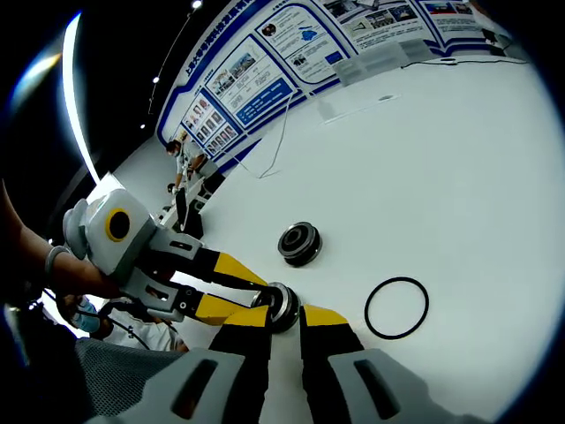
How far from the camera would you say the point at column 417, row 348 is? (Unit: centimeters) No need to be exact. Maybe 7 centimeters.
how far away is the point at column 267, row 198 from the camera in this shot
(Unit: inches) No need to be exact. 13 inches.
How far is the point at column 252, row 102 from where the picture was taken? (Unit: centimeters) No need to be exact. 224 centimeters, roughly.
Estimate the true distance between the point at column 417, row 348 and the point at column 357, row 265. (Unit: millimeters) Somewhere around 82 millimeters.
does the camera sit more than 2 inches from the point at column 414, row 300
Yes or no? Yes.
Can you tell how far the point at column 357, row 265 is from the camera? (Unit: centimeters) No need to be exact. 14 centimeters or so.
